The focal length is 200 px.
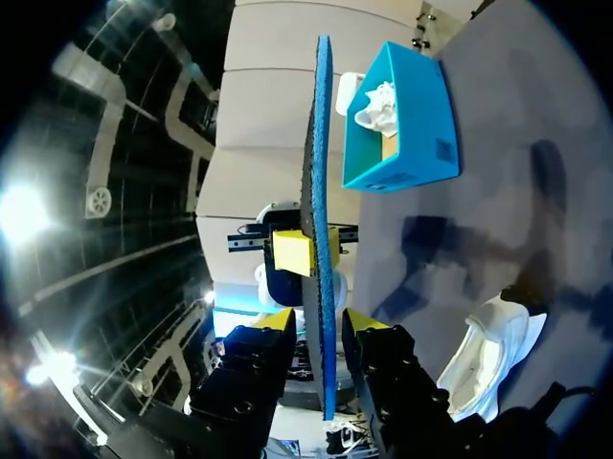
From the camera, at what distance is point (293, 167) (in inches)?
67.21

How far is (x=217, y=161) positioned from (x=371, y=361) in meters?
1.983

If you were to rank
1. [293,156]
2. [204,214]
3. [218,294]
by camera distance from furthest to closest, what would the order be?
[218,294]
[293,156]
[204,214]

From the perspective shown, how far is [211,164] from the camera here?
63.18 inches

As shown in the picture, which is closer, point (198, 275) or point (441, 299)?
point (441, 299)

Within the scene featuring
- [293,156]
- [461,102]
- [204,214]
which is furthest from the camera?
[293,156]

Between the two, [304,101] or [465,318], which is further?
[304,101]

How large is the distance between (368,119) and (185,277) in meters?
5.633

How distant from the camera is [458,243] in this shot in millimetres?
307

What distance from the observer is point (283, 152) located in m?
1.733

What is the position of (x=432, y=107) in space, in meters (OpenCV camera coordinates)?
(0.211, -0.241, 0.280)

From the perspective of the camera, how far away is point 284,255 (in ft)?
0.429

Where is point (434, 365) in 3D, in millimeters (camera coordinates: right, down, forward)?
(237, 271, 303)

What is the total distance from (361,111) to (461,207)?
0.420 metres

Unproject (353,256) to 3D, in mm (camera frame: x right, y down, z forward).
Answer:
(289, 185, 1703)

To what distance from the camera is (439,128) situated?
284mm

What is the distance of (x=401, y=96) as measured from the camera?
0.269 m

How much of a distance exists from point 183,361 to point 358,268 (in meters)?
6.173

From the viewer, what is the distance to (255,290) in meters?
1.984

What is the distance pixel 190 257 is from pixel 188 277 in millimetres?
557

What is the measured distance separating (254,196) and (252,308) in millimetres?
1151

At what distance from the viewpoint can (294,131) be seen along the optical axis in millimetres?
1681
